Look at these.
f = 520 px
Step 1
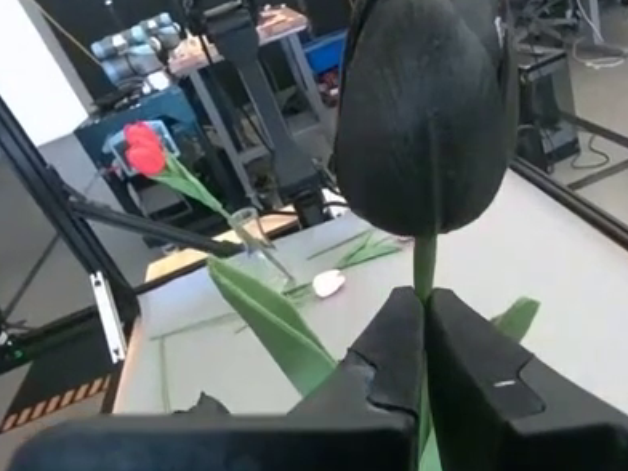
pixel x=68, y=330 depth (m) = 0.97
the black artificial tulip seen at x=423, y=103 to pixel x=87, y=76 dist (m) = 4.49
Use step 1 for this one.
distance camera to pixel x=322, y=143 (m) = 3.34
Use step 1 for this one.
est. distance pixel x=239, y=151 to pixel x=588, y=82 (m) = 2.22
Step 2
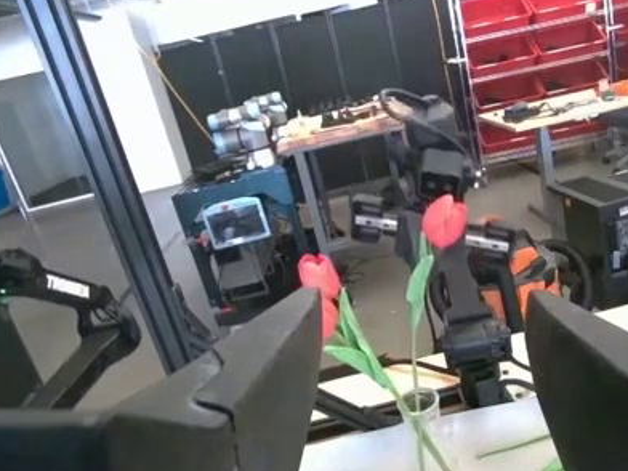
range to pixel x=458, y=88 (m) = 4.10
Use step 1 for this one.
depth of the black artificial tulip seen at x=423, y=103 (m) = 0.09
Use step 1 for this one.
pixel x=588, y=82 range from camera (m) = 3.07
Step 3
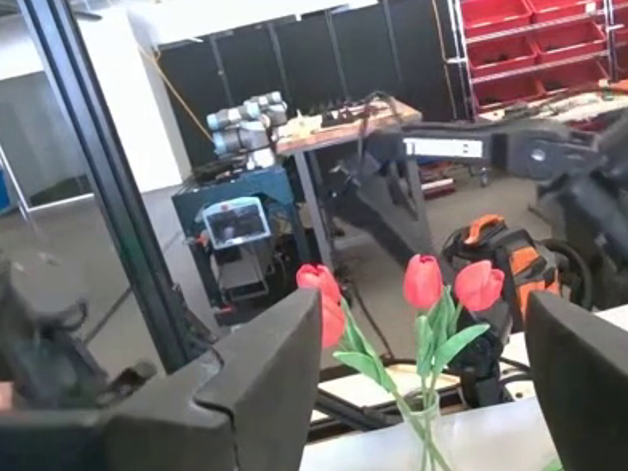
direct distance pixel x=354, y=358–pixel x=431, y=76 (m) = 3.65
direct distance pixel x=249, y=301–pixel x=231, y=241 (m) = 0.43
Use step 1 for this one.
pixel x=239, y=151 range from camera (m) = 3.09
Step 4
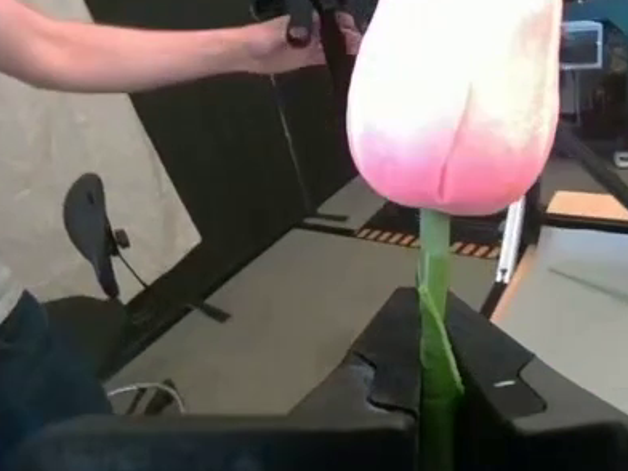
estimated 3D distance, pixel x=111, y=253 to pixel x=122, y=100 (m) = 0.89
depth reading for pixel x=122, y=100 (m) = 2.02
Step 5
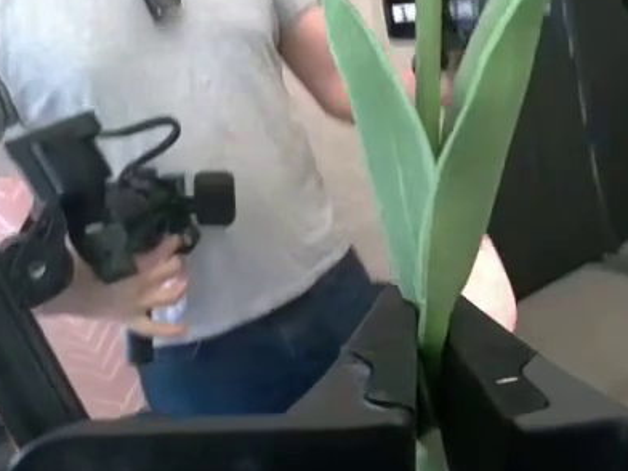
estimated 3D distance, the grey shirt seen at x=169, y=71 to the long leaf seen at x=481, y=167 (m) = 0.57
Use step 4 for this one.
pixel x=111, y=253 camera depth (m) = 1.36
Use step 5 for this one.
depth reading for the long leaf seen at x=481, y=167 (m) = 0.08
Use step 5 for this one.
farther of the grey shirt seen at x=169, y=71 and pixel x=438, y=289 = grey shirt seen at x=169, y=71
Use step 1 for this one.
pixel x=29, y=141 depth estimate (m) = 0.82
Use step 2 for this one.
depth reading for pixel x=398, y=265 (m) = 3.10
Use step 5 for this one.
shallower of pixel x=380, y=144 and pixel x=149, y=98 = pixel x=380, y=144
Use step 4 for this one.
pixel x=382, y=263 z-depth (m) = 2.31
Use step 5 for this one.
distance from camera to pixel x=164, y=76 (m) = 0.59
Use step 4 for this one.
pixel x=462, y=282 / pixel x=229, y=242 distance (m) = 1.13
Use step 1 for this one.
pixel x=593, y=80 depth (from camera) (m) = 3.07
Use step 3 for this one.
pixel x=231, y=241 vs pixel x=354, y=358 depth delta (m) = 2.16
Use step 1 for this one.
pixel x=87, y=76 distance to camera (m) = 4.07
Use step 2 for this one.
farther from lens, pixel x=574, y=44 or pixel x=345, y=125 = pixel x=574, y=44
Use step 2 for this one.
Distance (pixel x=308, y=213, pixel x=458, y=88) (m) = 1.95
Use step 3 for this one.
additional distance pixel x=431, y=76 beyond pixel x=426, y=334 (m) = 3.30
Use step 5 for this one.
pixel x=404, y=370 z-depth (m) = 0.07
